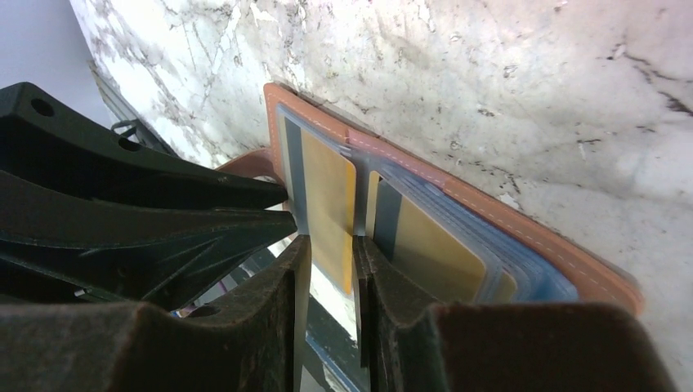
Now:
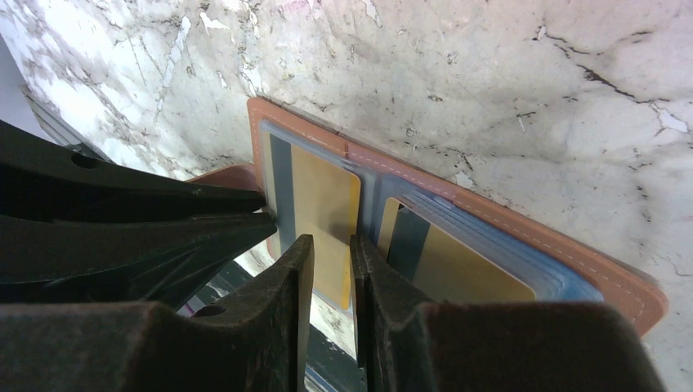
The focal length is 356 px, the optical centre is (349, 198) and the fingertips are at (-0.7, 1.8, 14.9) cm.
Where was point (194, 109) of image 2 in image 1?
[239, 97]
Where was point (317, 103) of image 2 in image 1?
[359, 104]
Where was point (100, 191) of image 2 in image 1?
[136, 171]
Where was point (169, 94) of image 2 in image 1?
[216, 81]
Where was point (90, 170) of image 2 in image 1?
[132, 152]
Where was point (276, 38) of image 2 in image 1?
[323, 35]
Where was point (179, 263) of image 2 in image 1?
[201, 251]
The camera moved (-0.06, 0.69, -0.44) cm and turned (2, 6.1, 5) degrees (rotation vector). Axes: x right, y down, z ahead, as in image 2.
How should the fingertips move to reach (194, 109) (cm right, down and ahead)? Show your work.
Match in image 1: (239, 97)
Lens distortion: small
Without the rotation = (239, 97) rotated by (-2, -6.1, -5) degrees = (189, 118)
Disparity in y = 118 − 109 = 9 px, too small to triangulate
Estimated depth ≈ 20.4 cm
Right of the camera = (x − centre x) × depth ÷ focal length = (194 − 349) × 20.4 ÷ 356 = -8.9 cm
Down from the camera = (y − centre y) × depth ÷ focal length = (109 − 198) × 20.4 ÷ 356 = -5.1 cm
Offset = (right, down, depth) − fingertips = (-8.9, -5.1, 20.4) − (-0.7, 1.8, 14.9) = (-8.2, -6.9, 5.5) cm
Between the fingers? no
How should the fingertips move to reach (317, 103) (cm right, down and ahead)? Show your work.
Match in image 1: (359, 104)
Lens distortion: small
Without the rotation = (359, 104) rotated by (-2, -6.1, -5) degrees = (313, 118)
Disparity in y = 118 − 103 = 15 px
Pixels from centre = 118 − 198 = -80 px
Depth = (focal length × move down − pixels from centre × move ahead) ÷ disparity = (356 × 0.69 − (-80) × (-0.44)) ÷ 15 = (245.64 − 35.2) ÷ 15 = 210.44 ÷ 15 = 14.0 cm
Right of the camera = (x − centre x) × depth ÷ focal length = (317 − 349) × 14.0 ÷ 356 = -1.3 cm
Down from the camera = (y − centre y) × depth ÷ focal length = (103 − 198) × 14.0 ÷ 356 = -3.7 cm
Offset = (right, down, depth) − fingertips = (-1.3, -3.7, 14.0) − (-0.7, 1.8, 14.9) = (-0.6, -5.5, -0.9) cm
Between the fingers? no
